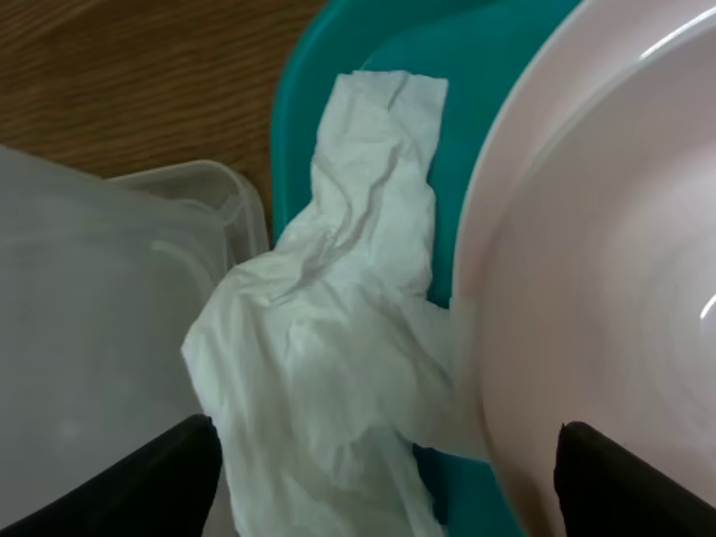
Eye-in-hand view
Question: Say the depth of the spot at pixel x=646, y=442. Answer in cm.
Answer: Around 12 cm.

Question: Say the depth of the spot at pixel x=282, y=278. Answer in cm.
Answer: Around 14 cm.

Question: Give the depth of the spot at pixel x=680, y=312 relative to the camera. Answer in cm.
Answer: Around 11 cm.

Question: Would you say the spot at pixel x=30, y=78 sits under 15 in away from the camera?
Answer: Yes.

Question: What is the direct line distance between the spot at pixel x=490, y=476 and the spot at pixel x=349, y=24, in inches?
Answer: Around 6 in.

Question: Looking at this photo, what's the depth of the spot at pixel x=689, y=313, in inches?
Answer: Around 4 in.

